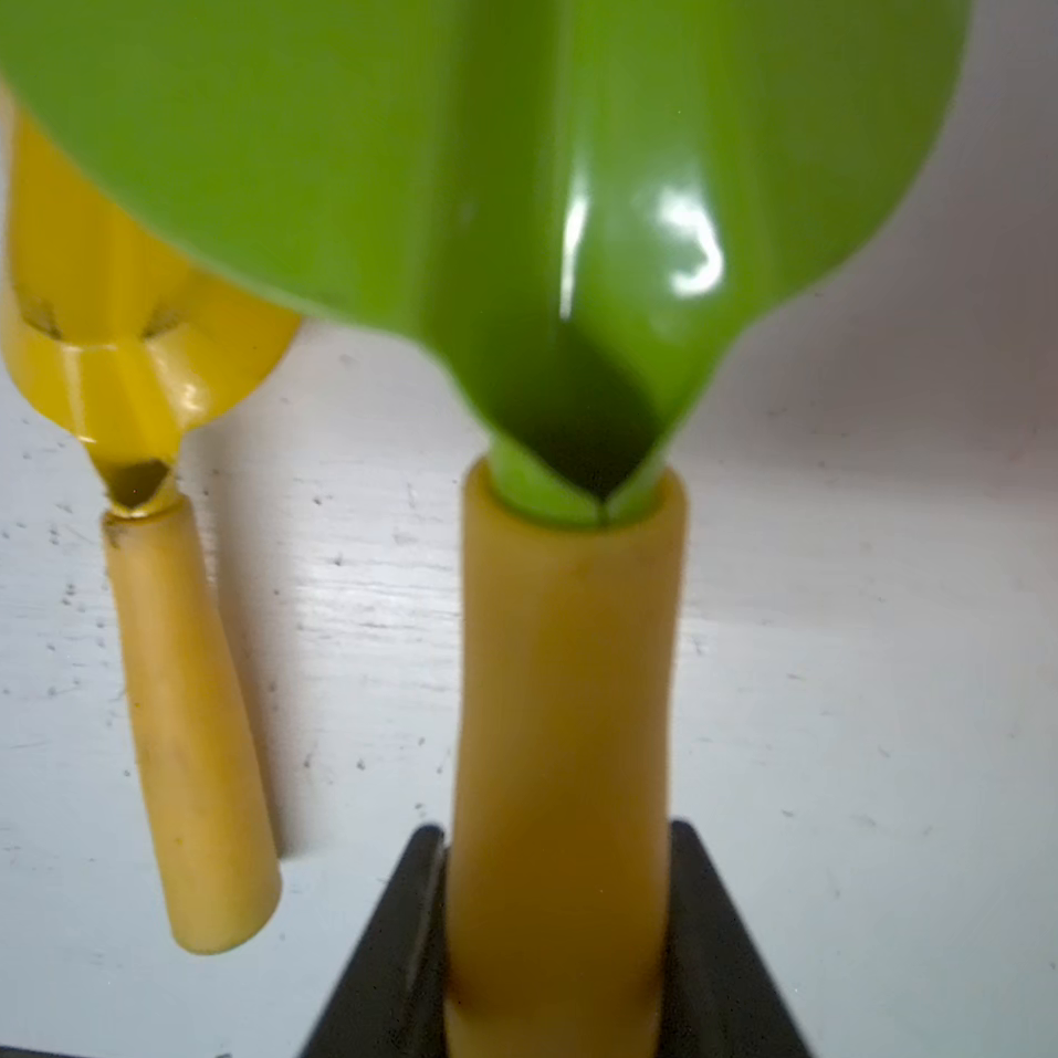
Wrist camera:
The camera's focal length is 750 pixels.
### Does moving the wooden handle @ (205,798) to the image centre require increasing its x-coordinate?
Yes

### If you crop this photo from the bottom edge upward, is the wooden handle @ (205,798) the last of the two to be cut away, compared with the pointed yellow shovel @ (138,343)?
No

